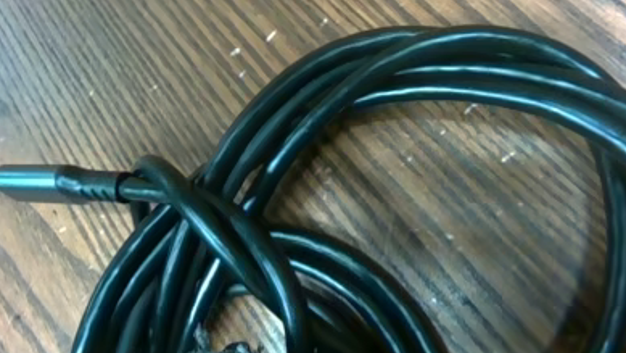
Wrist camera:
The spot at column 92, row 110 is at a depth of 15.6 cm.
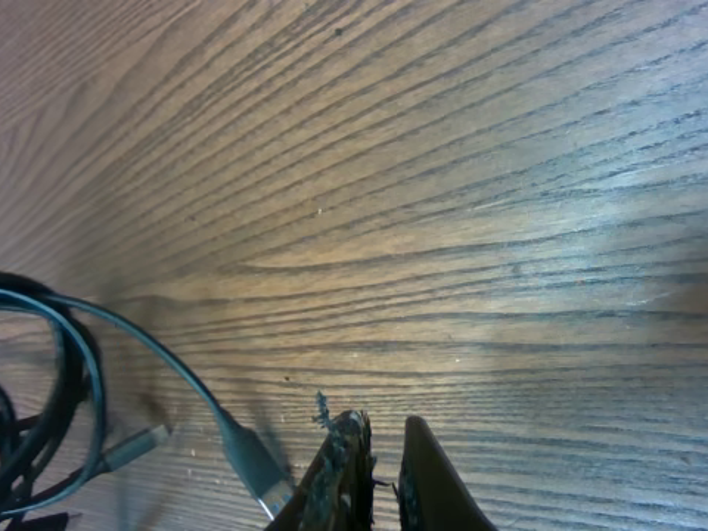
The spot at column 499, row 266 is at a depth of 14.8 cm.
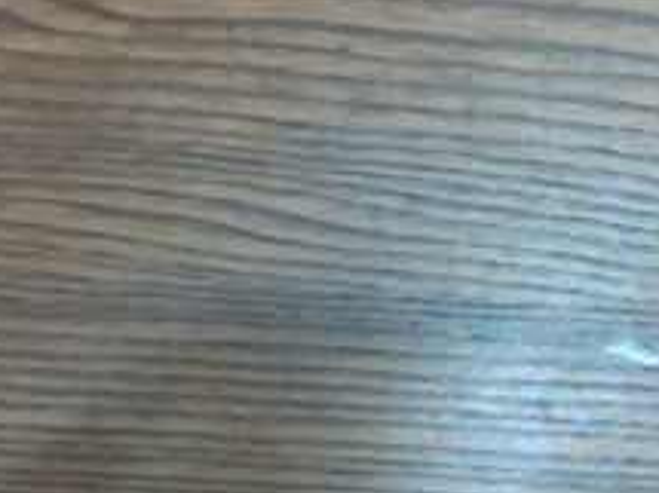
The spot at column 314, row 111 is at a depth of 21.6 cm.
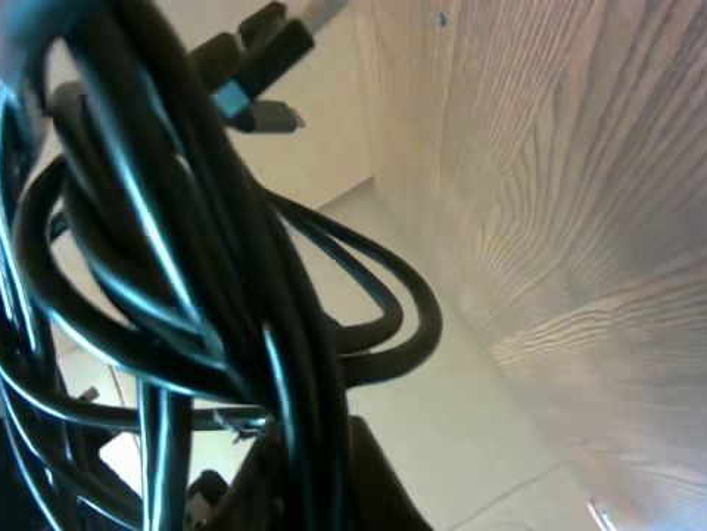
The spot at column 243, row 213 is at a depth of 7.3 cm.
